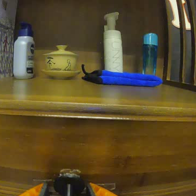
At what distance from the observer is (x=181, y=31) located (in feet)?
1.303

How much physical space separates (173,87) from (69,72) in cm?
24.4

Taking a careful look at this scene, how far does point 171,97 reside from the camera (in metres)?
0.224

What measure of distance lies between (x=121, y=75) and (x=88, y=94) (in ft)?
0.500

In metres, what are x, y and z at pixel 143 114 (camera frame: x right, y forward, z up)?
(0.039, 0.147, -0.015)

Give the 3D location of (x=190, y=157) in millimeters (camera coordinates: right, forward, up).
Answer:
(101, 158, -68)

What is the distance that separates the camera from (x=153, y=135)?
0.147 meters

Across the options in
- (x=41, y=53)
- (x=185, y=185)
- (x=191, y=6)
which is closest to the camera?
(x=185, y=185)

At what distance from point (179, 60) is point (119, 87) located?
0.830 ft

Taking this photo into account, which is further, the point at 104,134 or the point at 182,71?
the point at 182,71

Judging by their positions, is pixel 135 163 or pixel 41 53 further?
pixel 41 53

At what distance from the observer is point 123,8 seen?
1.496ft

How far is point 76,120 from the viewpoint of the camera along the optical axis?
136 mm

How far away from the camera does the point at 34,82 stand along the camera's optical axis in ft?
0.898

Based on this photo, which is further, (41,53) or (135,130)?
(41,53)

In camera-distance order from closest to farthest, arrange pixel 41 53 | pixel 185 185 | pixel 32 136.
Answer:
1. pixel 32 136
2. pixel 185 185
3. pixel 41 53

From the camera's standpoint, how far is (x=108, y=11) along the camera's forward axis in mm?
452

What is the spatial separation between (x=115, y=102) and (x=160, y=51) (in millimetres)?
419

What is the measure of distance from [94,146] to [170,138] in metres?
0.071

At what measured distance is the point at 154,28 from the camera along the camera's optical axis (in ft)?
1.573

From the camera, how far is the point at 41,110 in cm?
13.3

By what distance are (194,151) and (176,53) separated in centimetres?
36.7

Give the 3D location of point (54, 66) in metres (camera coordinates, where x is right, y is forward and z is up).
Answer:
(-0.087, 0.347, 0.074)
